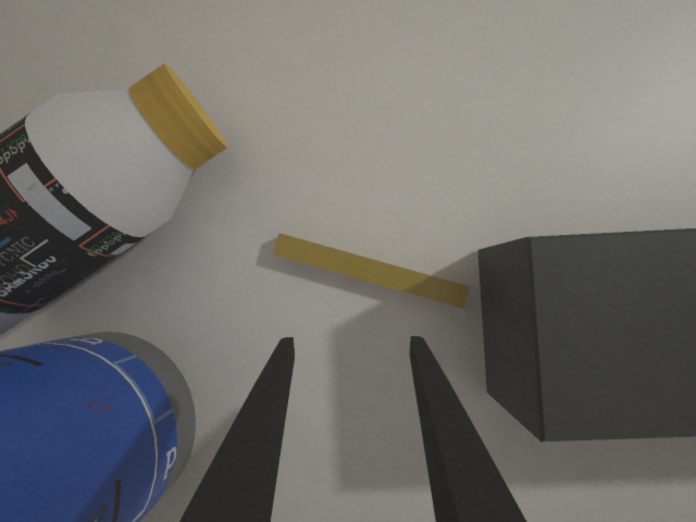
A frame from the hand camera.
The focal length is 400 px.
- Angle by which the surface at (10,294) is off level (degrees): 63
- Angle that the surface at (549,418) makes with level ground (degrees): 1
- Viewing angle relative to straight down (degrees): 3
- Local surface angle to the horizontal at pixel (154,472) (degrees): 90
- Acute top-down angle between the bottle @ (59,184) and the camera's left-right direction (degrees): 34
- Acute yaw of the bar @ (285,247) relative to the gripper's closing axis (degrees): 16
